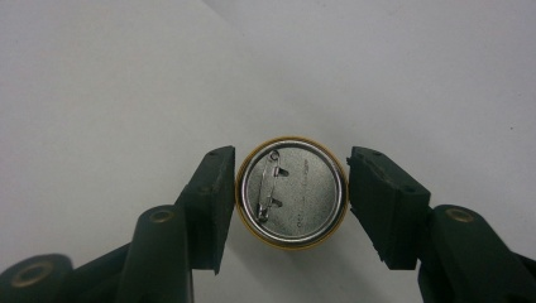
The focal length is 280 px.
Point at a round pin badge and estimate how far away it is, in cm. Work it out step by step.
Location: (291, 195)
Edge pixels: (292, 136), (292, 248)
Size in the image = 248 − 136 = 112 px
Actual size ≈ 3.9 cm
Depth = focal length × actual size / size in the image = 280 × 3.9 / 112 = 9.8 cm
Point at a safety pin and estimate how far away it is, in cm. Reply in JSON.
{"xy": [268, 187], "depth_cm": 9.8}
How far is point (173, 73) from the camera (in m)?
0.161
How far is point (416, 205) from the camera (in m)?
0.070
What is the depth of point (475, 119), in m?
0.146
